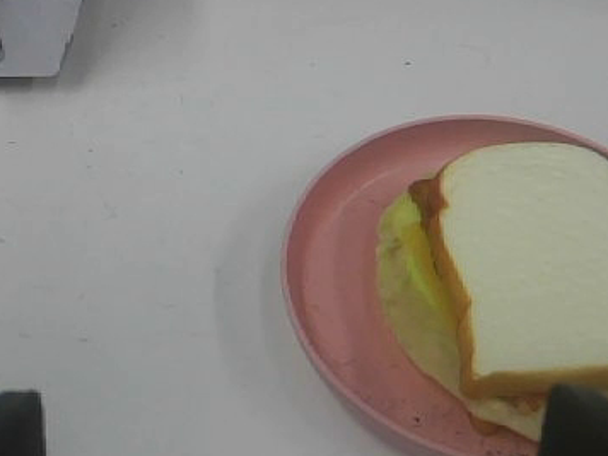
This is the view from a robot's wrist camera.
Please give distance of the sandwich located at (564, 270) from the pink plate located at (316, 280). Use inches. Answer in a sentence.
It's about 4.7 inches.
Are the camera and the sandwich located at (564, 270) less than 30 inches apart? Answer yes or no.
yes
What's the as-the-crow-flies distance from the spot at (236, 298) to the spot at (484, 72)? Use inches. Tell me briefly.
About 9.2 inches, straight-line.
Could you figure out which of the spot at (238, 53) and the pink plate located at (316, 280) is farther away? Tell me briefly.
Farther: the spot at (238, 53)
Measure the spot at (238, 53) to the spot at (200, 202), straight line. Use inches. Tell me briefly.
Around 5.2 inches.
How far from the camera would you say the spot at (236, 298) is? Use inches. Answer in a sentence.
I'd say 17.0 inches.
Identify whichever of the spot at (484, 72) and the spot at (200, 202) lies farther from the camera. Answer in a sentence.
The spot at (484, 72) sits farther back.
